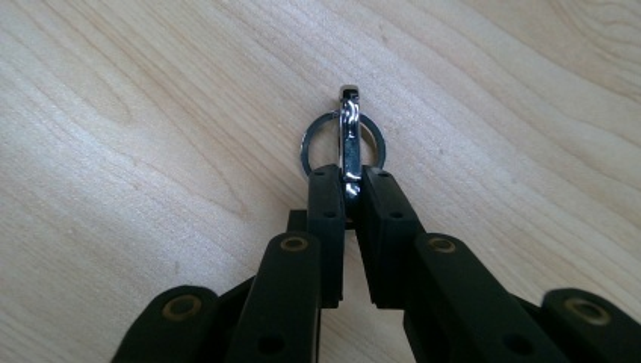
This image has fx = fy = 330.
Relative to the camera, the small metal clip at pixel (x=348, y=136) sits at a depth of 9 cm.
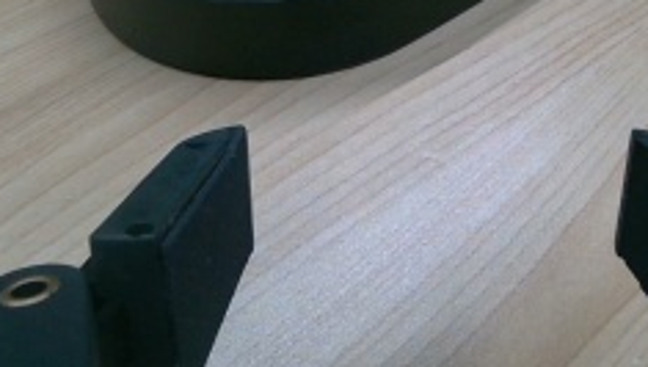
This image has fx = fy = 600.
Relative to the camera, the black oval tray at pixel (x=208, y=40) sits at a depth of 18 cm.
